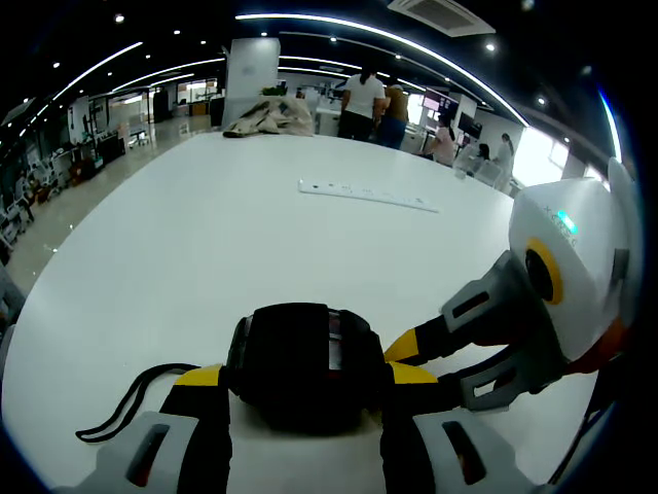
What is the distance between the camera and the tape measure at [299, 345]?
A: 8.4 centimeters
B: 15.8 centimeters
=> A
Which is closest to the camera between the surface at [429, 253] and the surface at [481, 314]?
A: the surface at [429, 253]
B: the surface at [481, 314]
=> B
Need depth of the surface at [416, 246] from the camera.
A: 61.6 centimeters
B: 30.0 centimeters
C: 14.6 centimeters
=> B
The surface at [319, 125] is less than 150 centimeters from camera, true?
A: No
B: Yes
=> A
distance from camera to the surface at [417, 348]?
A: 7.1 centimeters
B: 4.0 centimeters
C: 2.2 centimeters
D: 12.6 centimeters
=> D
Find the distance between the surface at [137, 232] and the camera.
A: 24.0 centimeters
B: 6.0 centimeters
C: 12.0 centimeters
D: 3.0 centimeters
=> A
